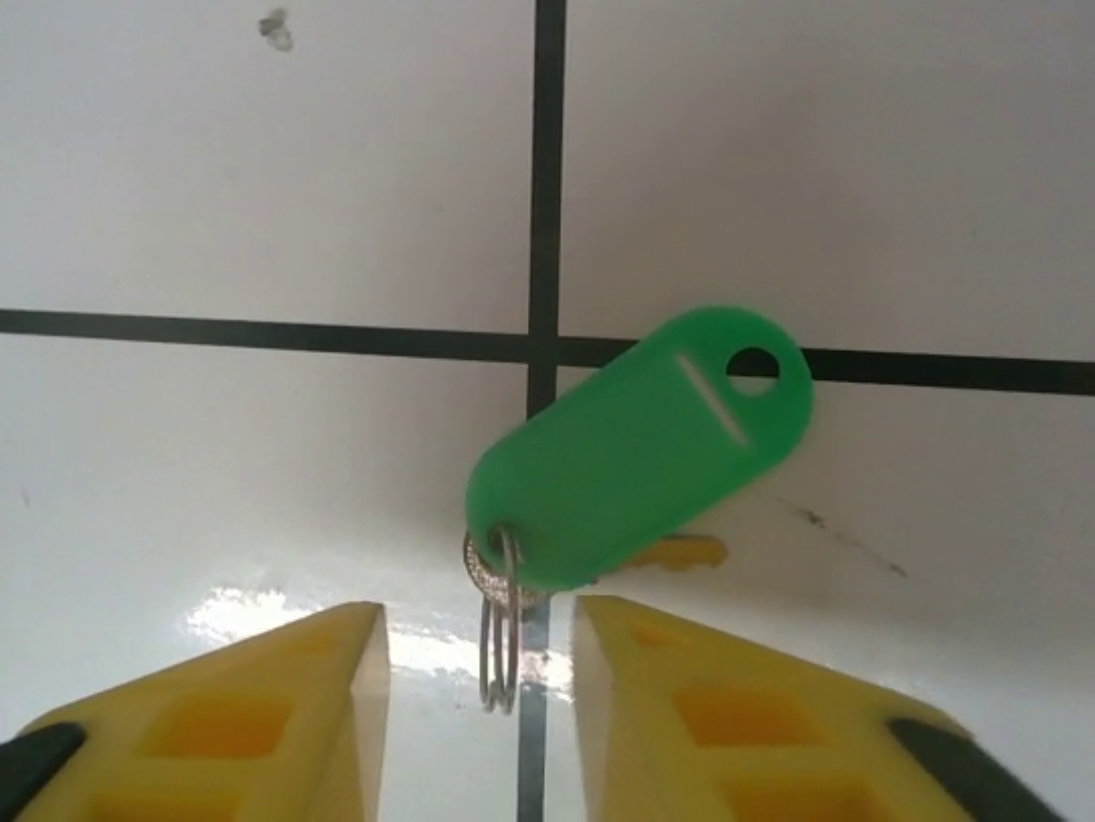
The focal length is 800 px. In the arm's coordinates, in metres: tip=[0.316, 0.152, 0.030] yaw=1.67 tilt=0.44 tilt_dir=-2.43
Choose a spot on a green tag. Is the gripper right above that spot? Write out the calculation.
Green tag: at (636, 454)
Where the gripper would land: (509, 587)
Gap right in the image ≈ 0.017 m
Gap up in the image ≈ 0.019 m
Image right, in the arm's axes = (cos(yaw), sin(yaw)) = (cos(1.67), sin(1.67)) = (-0.099, 0.995)
Image up, in the arm's axes = (-sin(yaw), cos(yaw)) = (-0.995, -0.099)
Move = gap right * image right + gap up * image up = 0.017 * (-0.099, 0.995) + 0.019 * (-0.995, -0.099) = (-0.021, 0.015) m
Target = tip + move = (0.316, 0.152) + (-0.021, 0.015) = (0.295, 0.167) m
Distance to move = sqrt((-0.021)^2 + 0.015^2) = 0.026 m
Lined up (within 0.02 m)? 0.026 >= 0.02, so no
